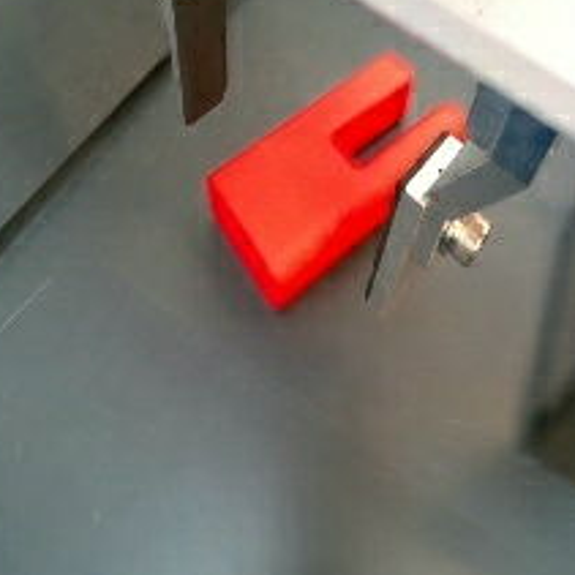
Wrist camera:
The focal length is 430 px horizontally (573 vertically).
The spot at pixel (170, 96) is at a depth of 23cm.
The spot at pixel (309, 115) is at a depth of 19cm.
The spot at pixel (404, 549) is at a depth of 13cm.
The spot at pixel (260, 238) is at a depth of 16cm.
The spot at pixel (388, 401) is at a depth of 15cm.
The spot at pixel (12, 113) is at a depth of 18cm.
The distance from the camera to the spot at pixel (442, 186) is 11cm.
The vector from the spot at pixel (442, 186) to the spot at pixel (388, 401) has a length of 7cm.
